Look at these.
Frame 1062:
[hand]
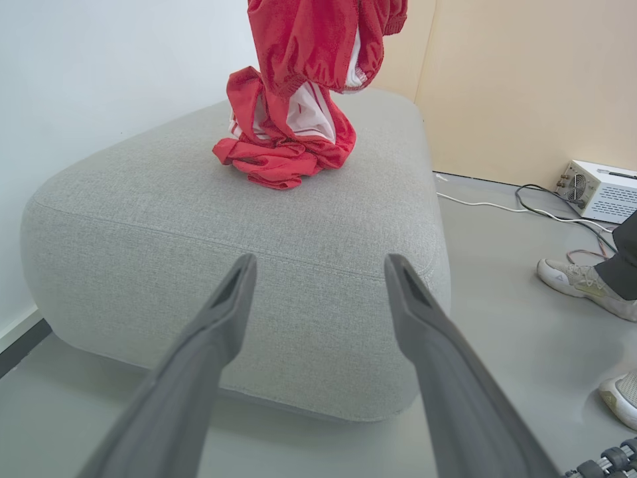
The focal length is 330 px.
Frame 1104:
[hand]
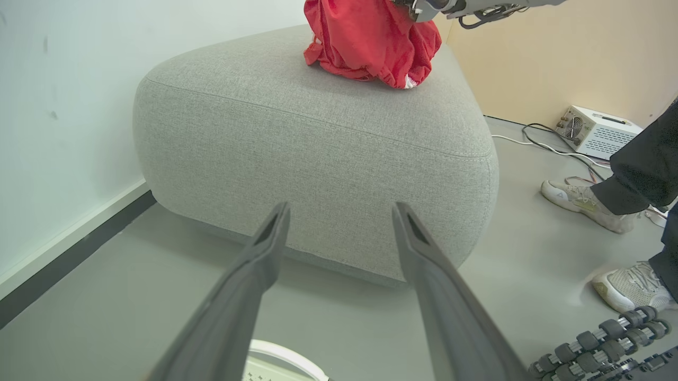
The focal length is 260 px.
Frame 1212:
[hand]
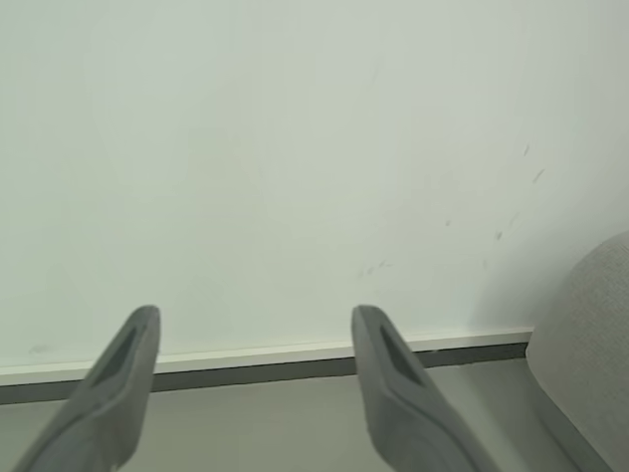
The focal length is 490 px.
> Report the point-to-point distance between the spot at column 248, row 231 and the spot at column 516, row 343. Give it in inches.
20 in
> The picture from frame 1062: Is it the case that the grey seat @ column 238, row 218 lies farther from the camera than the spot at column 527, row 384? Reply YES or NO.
NO
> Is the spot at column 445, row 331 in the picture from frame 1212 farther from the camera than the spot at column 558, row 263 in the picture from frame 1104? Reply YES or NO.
YES
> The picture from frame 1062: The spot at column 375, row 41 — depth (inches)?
12 in
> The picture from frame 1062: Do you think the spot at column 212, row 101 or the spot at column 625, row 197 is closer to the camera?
the spot at column 212, row 101
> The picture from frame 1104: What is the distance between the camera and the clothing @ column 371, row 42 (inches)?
12 in
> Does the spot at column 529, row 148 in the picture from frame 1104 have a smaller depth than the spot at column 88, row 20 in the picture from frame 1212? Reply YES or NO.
NO
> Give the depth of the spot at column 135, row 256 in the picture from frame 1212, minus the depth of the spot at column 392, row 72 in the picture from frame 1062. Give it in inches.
-28 in
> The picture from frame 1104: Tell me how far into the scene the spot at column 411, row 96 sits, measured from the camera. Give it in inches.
14 in
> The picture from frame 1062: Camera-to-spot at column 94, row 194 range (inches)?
15 in
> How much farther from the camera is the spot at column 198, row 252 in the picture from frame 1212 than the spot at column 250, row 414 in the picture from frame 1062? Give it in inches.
6 in
